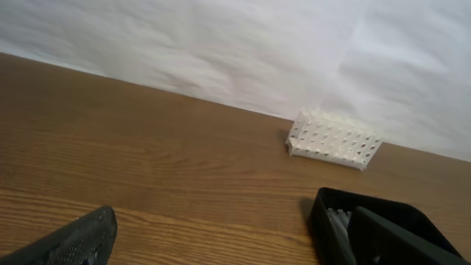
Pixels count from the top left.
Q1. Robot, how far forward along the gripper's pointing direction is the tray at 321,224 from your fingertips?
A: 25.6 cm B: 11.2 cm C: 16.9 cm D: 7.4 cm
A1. C

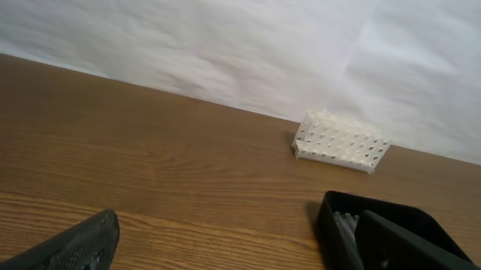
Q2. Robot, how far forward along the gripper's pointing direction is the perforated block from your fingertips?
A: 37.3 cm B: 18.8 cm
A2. A

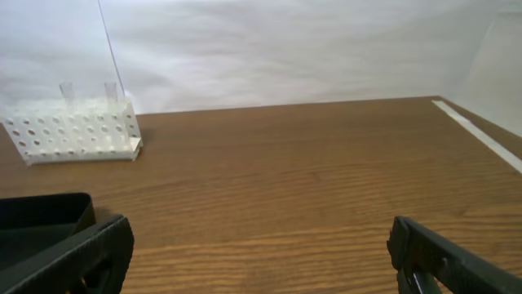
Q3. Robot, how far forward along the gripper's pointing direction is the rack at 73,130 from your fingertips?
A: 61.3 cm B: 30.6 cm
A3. B

